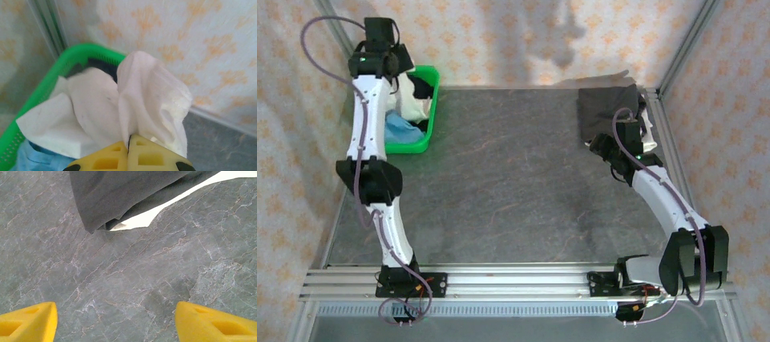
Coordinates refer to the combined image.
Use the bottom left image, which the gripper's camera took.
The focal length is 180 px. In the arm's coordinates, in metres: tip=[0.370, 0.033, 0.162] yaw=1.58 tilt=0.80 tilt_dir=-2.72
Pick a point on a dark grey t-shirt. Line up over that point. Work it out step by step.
Dark grey t-shirt: at (149, 173)
Spot straight below the gripper: (159, 298)
Error right in the image ≈ 0.007 m (measured parallel to the ground, though from here the point appears left of the landing spot)
Error up in the image ≈ 0.146 m
Image right, in the arm's axes = (cos(yaw), sin(yaw)) = (cos(1.58), sin(1.58)) = (-0.009, 1.000)
Image up, in the arm's axes = (-sin(yaw), cos(yaw)) = (-1.000, -0.009)
Move = error right × image right + error up × image up = 0.007 × (-0.009, 1.000) + 0.146 × (-1.000, -0.009) = (-0.146, 0.006) m
Target = tip + move = (0.370, 0.033) + (-0.146, 0.006) = (0.224, 0.039) m
Length of the move = √((-0.146)² + 0.006²) = 0.146 m
Already lined up (within 0.02 m)? 0.146 ≥ 0.02, so no
